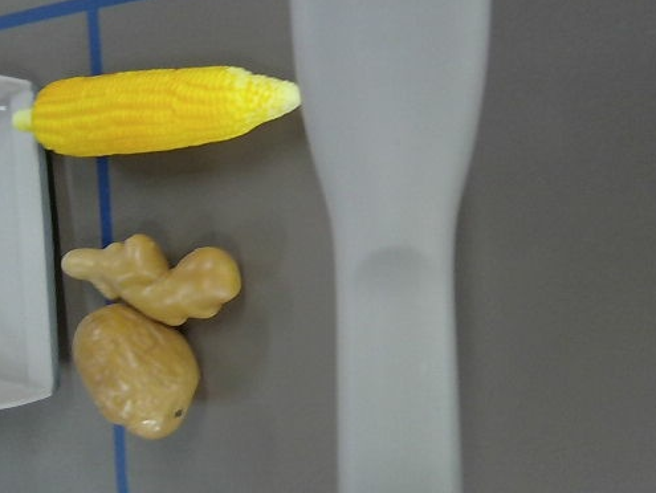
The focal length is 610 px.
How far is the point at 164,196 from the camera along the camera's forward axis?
0.406 meters

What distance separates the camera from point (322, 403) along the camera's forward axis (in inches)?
14.59

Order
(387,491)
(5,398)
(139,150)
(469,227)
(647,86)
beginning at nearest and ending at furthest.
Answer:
(387,491) < (647,86) < (469,227) < (139,150) < (5,398)

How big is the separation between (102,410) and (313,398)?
13.0 centimetres

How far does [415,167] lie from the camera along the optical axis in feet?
0.403

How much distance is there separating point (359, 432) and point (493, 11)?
25.6cm

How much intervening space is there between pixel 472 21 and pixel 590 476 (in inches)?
10.51

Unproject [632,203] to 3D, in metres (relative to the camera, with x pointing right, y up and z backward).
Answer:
(0.146, 0.021, -0.290)

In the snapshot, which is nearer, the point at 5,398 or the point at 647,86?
the point at 647,86

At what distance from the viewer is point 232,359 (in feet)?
1.296

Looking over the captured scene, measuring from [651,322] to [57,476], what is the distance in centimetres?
42.7

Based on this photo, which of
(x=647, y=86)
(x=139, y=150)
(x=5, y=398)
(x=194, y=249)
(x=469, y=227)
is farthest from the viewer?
(x=5, y=398)

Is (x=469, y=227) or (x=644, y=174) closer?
(x=644, y=174)

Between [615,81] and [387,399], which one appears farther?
[615,81]

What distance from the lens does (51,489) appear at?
0.477 meters

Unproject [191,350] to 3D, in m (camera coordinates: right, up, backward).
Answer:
(-0.089, -0.068, -0.402)

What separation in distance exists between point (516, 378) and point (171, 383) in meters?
0.200

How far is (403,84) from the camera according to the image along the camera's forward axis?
0.121 meters

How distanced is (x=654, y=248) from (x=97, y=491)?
407 millimetres

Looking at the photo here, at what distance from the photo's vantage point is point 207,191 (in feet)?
1.284

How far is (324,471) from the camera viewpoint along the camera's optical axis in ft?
1.227

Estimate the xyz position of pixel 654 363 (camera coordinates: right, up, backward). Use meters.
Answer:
(0.157, -0.056, -0.293)

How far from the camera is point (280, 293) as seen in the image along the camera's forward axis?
1.234 feet
